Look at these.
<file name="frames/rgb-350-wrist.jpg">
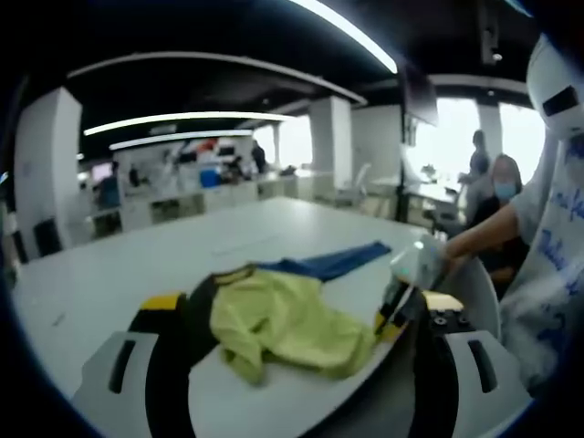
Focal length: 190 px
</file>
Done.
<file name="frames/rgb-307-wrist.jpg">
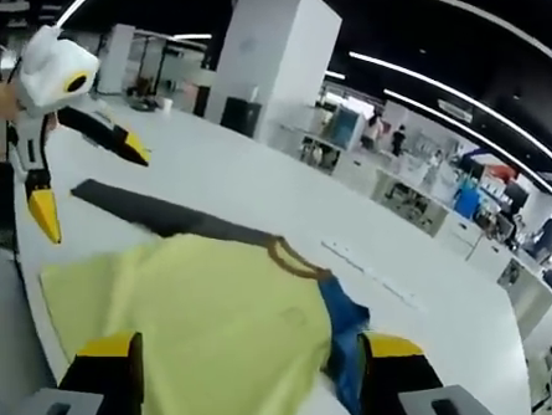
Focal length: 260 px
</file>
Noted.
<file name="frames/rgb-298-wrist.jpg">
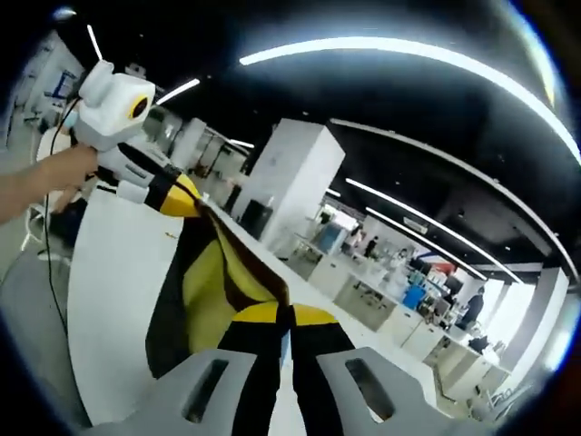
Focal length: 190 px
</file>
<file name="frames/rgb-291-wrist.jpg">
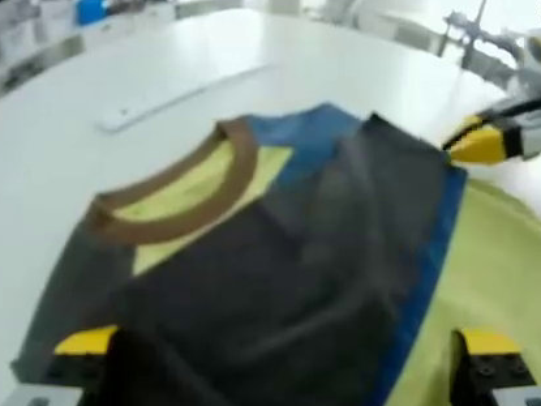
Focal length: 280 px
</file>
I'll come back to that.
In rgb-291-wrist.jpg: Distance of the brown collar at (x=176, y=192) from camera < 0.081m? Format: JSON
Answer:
{"answer": false}
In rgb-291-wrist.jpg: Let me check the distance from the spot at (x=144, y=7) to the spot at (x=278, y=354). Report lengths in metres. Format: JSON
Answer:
{"answer_m": 2.46}
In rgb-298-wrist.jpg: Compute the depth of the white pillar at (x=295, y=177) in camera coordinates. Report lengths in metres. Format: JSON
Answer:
{"answer_m": 3.01}
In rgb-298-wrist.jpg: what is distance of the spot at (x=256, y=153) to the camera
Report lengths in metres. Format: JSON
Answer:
{"answer_m": 3.70}
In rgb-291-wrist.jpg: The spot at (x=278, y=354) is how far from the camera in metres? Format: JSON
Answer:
{"answer_m": 0.11}
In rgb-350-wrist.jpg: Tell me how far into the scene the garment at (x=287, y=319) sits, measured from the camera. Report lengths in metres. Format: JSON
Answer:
{"answer_m": 0.34}
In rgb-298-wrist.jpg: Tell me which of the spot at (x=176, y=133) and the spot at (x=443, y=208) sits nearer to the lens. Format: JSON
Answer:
{"answer": "spot at (x=443, y=208)"}
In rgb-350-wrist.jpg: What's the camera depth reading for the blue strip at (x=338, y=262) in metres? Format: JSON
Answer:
{"answer_m": 0.55}
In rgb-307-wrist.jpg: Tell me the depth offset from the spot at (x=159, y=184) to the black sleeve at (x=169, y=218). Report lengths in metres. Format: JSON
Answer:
{"answer_m": -0.12}
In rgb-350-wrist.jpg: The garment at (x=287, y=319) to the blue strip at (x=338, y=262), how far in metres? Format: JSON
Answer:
{"answer_m": 0.26}
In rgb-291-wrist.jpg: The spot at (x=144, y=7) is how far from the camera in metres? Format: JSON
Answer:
{"answer_m": 1.64}
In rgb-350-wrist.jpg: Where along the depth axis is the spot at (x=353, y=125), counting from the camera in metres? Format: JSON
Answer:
{"answer_m": 5.24}
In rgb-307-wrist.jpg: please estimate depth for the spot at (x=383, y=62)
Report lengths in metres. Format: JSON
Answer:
{"answer_m": 4.35}
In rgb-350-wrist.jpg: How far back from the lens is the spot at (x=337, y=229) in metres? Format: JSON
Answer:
{"answer_m": 0.82}
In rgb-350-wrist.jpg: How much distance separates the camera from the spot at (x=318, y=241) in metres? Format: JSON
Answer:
{"answer_m": 0.72}
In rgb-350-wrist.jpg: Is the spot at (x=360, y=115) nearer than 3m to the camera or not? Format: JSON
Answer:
{"answer": false}
